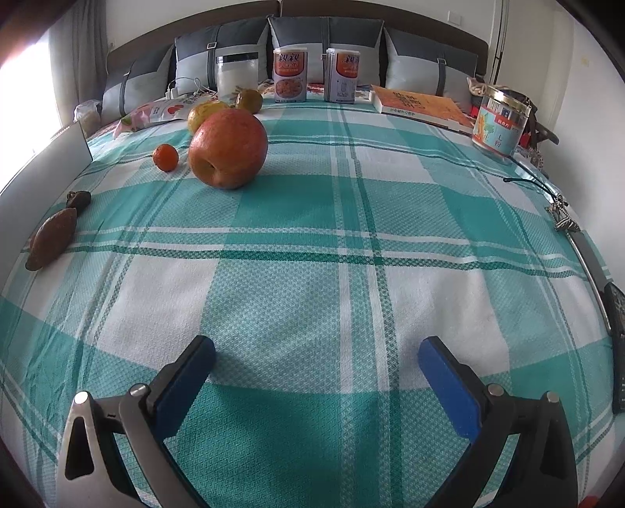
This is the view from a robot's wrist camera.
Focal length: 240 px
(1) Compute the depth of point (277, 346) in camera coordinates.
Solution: 0.111 metres
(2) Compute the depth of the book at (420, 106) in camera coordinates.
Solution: 0.366 metres
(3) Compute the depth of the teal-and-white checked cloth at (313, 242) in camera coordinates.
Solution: 0.154 metres
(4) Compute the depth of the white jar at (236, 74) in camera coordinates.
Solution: 0.331 metres
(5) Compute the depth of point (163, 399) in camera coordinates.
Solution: 0.059 metres
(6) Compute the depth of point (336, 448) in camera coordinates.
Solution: 0.082 metres
